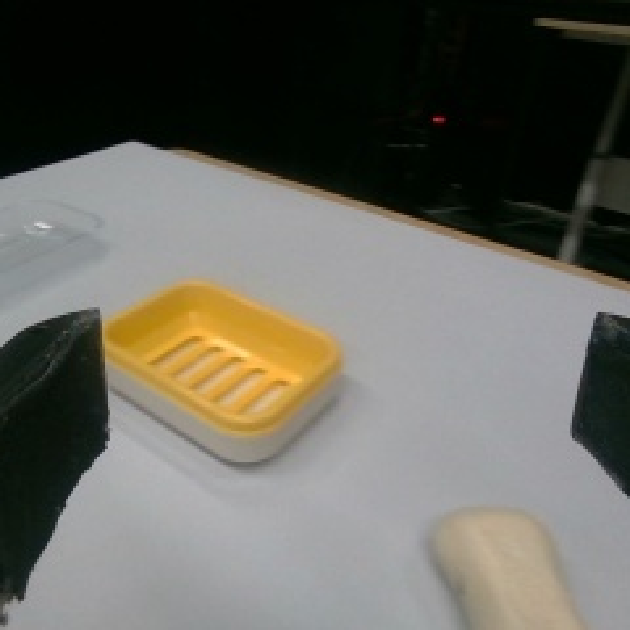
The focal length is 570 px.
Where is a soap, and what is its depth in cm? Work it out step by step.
Position in the image: (510, 573)
Opposite edges: (454, 595), (557, 556)
Size in pixels = √((557 - 454)² + (595 - 556)²) = 110 px
Physical size ≈ 4.4 cm
Distance from the camera = focal length × physical size / size in pixels = 570 × 4.4 / 110 = 22.8 cm
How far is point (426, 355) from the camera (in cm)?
38.3
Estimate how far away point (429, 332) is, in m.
0.407
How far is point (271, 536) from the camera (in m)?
0.262
